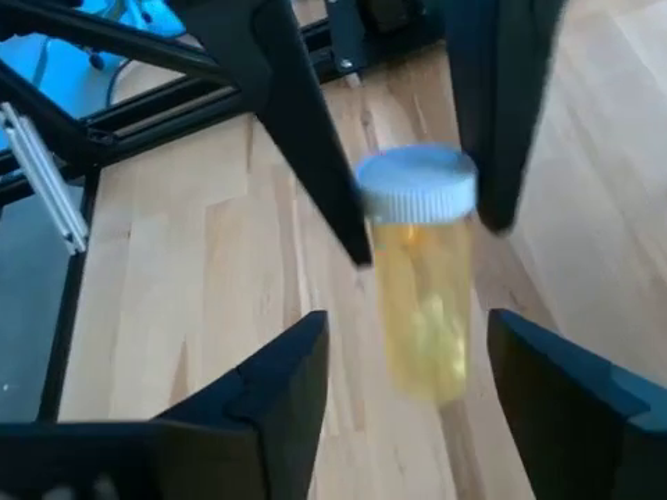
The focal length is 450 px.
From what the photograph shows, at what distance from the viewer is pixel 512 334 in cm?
8.7

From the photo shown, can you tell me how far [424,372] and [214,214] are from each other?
0.36 meters

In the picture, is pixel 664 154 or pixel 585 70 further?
pixel 585 70

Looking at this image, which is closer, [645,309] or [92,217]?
[645,309]

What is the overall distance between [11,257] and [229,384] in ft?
7.17

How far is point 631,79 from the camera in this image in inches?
13.19

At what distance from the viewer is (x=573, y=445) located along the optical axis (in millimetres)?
67

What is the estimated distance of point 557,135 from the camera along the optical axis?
33.8 cm

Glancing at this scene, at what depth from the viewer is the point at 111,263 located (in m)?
0.46

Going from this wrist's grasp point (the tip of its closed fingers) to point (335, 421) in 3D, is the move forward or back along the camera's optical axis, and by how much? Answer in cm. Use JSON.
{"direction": "forward", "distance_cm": 19.8}

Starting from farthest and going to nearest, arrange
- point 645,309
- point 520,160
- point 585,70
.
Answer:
point 585,70 > point 645,309 > point 520,160

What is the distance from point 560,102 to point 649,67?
0.07 metres

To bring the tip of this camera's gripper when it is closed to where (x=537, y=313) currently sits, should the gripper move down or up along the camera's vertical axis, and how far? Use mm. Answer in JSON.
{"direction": "down", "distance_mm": 23}

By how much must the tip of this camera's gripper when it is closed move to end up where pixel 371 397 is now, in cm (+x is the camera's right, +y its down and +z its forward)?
(0.6, 8.1, 19.6)

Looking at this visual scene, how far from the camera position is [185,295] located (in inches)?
15.87

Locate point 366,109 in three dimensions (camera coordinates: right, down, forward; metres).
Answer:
(0.032, -0.133, 0.424)

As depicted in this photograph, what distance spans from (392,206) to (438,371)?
4.4 cm

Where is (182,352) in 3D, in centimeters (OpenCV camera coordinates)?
(-12.1, 8.3, 37.7)

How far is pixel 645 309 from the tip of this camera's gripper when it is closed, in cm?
23.4

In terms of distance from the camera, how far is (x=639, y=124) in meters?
0.32

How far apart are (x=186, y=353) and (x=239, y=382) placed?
0.33m

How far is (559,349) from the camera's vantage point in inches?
3.10

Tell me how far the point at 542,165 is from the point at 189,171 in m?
0.34

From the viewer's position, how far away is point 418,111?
0.40 meters

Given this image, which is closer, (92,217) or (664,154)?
(664,154)

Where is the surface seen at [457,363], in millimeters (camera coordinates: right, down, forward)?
(29, 26, 102)

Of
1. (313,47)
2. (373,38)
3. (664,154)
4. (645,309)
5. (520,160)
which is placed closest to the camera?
(520,160)
